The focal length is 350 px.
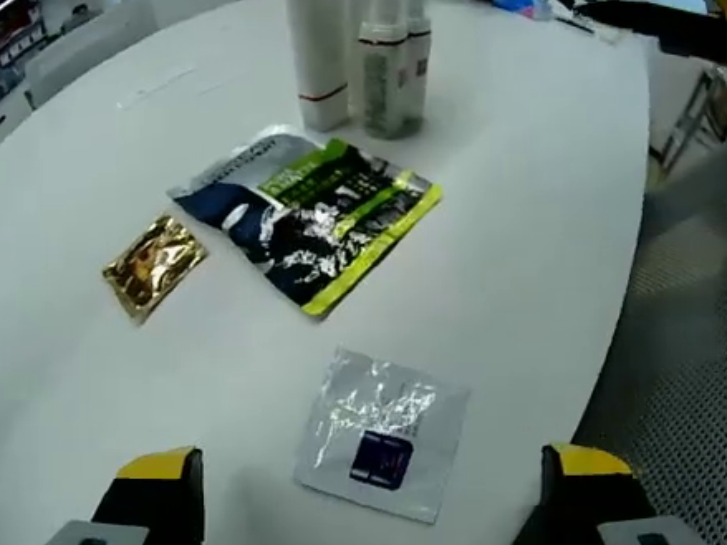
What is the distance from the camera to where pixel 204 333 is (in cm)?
16.6

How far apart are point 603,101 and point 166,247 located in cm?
50.7

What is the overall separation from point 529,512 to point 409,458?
61mm

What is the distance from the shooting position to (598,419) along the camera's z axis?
0.439ft

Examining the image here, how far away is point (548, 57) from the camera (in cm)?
42.5

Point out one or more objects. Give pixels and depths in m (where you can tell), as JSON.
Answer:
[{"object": "small gold sachet", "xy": [153, 264], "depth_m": 0.194}, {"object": "white table", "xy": [544, 260], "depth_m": 0.188}, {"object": "clear sachet", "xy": [383, 434]}]

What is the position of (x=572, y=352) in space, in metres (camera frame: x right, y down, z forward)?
(0.108, 0.039, 0.154)

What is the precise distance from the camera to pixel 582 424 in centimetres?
13.4

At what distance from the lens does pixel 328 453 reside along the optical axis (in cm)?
13.2

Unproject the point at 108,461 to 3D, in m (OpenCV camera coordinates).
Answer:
(-0.132, 0.093, 0.124)

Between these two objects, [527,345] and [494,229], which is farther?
[494,229]

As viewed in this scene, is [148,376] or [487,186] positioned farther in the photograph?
[487,186]

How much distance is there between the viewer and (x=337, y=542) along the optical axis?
0.360ft

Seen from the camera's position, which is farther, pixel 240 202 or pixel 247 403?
pixel 240 202

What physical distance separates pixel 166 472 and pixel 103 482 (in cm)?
9.5

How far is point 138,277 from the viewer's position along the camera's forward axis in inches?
7.43

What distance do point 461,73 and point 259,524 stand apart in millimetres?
437

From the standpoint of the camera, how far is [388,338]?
0.163 metres
